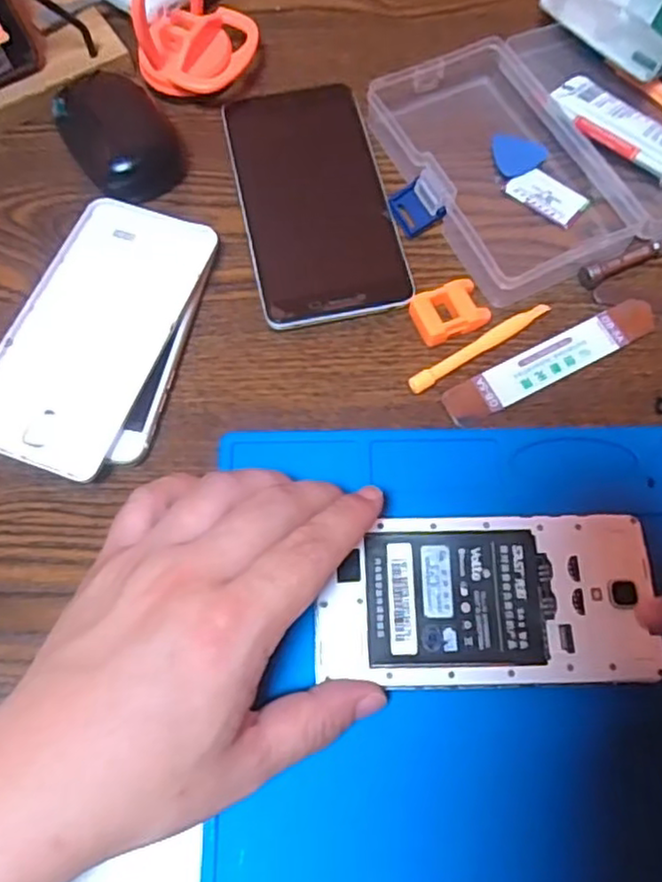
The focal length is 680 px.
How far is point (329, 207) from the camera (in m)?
0.362
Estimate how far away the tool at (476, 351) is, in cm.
33.6
